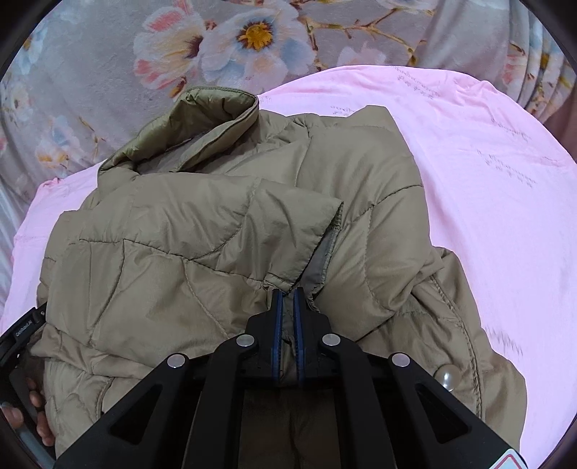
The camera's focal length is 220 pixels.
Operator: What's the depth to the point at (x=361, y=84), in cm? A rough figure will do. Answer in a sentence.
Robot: Relative to the camera, the point at (x=361, y=84) sits at a depth of 32 centimetres.
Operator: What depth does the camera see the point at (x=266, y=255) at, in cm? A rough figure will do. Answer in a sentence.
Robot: In this image, the depth of the point at (x=266, y=255) is roughly 12 centimetres.
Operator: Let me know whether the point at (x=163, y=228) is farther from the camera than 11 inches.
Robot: No
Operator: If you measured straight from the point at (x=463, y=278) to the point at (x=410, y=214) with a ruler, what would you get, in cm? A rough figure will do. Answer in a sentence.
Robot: Measured in 3D, the distance from the point at (x=463, y=278) to the point at (x=410, y=214) is 5 centimetres.
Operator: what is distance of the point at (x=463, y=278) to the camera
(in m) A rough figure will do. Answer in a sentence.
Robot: In this image, the depth of the point at (x=463, y=278) is roughly 0.09 metres.
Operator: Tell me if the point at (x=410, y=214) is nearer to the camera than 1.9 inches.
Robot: No
